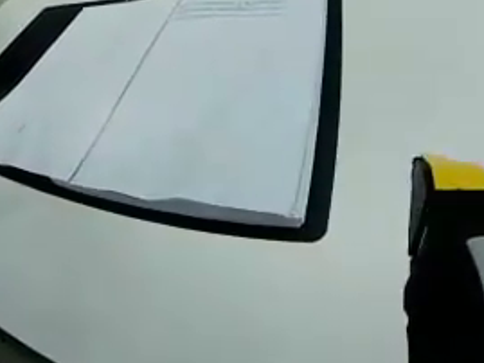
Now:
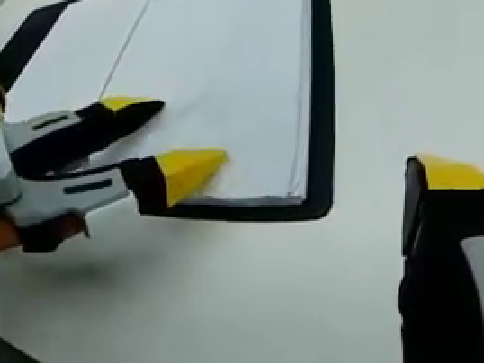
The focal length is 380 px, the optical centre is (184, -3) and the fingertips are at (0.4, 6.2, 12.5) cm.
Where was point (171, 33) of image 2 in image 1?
[188, 55]
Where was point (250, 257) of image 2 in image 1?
[249, 268]
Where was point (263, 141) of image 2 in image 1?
[269, 165]
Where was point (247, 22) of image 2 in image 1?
[263, 55]
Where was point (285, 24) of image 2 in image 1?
[299, 61]
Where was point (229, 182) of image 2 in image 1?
[234, 198]
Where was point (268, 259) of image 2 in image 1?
[266, 271]
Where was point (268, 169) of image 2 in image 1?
[273, 190]
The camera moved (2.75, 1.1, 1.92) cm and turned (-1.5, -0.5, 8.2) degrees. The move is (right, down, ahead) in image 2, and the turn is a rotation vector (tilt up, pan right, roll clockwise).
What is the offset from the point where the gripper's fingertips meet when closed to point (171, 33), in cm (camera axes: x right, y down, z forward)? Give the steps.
Match in image 1: (188, 55)
Lens distortion: small
With the camera's turn undone = (188, 55) rotated by (1.5, 0.5, -8.2) degrees = (199, 44)
Shift in x = 199 - 171 = 28 px
Pixels from centre = 199 - 184 = 15 px
Depth = (focal length × move right - pixels from centre × move ahead) / shift = (380 × 2.75 - 15 × 1.92) / 28 = (1045 - 28.8) / 28 = 1016.2 / 28 = 36.3 cm
Right of the camera = (x - centre x) × depth / focal length = (171 - 184) × 36.3 / 380 = -1.2 cm
Down from the camera = (y - centre y) × depth / focal length = (33 - (-3)) × 36.3 / 380 = 3.4 cm
Offset = (right, down, depth) - fingertips = (-1.2, 3.4, 36.3) - (0.4, 6.2, 12.5) = (-1.6, -2.8, 23.8) cm
Would the fingertips close on that exact spot? no
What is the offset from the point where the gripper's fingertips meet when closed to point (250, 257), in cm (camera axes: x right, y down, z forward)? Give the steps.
Match in image 1: (249, 268)
Lens distortion: too large to triangulate
Estimated depth ≈ 16.9 cm
Right of the camera ≈ 3.6 cm
Down from the camera ≈ 14.1 cm
Offset = (right, down, depth) - fingertips = (3.6, 14.1, 16.9) - (0.4, 6.2, 12.5) = (3.2, 7.9, 4.4) cm
Would the fingertips close on that exact spot? no
